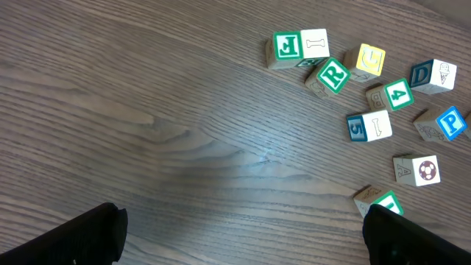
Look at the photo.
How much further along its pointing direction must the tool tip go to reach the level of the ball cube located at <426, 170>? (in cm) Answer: 14.5 centimetres more.
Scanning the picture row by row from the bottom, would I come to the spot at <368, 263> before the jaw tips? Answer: Yes.
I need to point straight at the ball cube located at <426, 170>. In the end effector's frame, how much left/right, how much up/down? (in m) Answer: Shift 0.209 metres right and 0.079 metres down.
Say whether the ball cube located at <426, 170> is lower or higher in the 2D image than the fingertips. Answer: The ball cube located at <426, 170> is higher in the 2D image.
